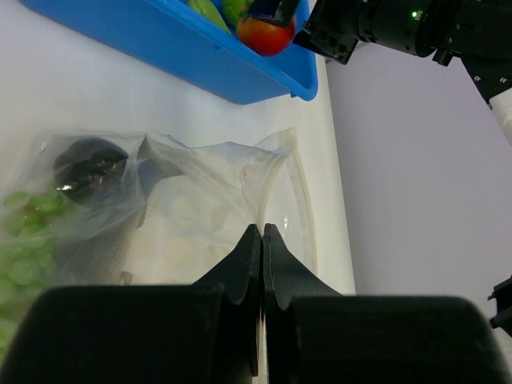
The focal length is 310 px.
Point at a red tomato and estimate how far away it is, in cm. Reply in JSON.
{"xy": [267, 39], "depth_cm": 36.9}
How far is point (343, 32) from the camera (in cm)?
33.5
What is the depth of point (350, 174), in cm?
80.9
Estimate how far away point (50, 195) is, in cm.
27.8
